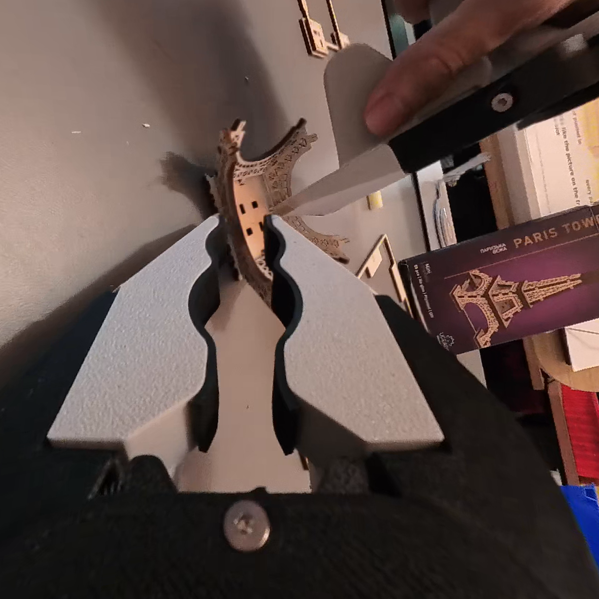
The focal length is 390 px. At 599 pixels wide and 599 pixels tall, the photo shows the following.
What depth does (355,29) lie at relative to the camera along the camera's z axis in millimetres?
360

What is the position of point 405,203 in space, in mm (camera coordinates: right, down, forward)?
(107, -104, 423)

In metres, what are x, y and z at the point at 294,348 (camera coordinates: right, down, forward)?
(-0.002, 0.009, 0.082)

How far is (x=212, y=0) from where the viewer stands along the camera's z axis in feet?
0.562

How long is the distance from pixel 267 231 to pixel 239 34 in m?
0.139

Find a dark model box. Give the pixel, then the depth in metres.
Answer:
[531, 276], 0.366 metres

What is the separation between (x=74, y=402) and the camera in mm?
66

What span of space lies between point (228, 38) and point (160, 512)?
20.5 centimetres

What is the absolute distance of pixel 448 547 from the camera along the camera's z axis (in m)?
0.055

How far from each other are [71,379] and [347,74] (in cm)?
15.0

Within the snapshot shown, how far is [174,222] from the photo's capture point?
0.140m

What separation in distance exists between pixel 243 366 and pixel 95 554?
0.119 m

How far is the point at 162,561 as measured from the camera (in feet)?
0.160

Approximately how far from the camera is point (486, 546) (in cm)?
5.6

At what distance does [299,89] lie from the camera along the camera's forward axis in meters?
0.242
